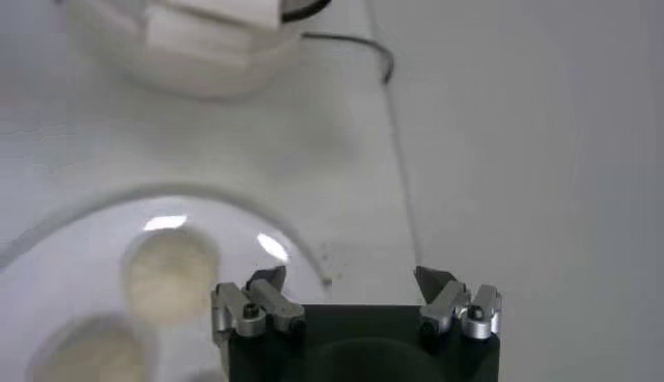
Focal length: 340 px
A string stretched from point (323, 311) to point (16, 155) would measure 0.32 m.
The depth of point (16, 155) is 0.30 m.
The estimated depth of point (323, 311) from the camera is 0.16 m.
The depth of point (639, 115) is 0.29 m.
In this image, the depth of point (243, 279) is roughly 0.35 m.
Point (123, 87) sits 0.35 m from the camera.
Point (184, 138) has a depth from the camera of 0.36 m.
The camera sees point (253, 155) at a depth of 0.39 m.
